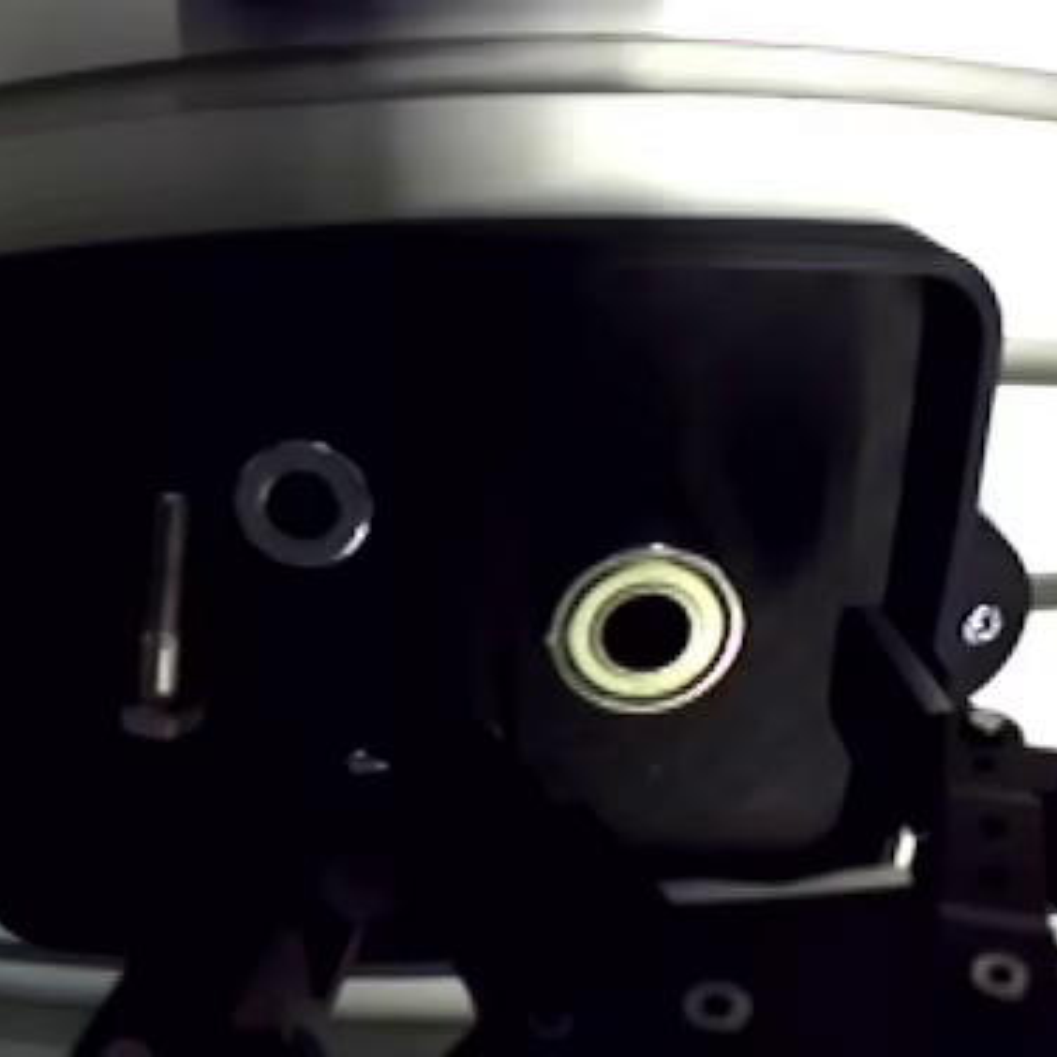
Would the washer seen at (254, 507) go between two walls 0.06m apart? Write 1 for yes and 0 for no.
1
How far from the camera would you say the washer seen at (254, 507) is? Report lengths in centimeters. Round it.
18cm
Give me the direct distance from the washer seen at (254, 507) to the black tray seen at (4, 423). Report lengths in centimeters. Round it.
5cm
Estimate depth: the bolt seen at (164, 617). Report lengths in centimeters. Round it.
18cm
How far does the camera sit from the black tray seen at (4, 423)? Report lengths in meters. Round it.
0.18m
